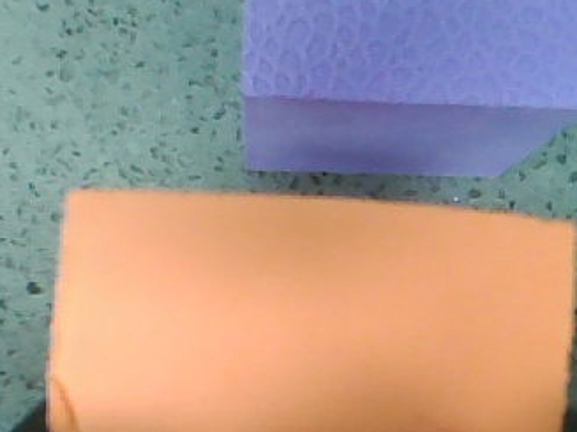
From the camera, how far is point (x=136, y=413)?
9.6 centimeters

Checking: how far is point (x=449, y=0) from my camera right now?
15.1 centimeters

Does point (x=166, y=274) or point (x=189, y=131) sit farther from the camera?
point (x=189, y=131)

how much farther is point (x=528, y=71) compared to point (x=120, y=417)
5.3 centimeters

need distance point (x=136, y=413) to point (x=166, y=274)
1.6 centimeters

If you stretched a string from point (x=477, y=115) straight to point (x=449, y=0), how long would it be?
2.0 centimeters

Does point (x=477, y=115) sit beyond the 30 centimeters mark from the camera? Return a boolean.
false

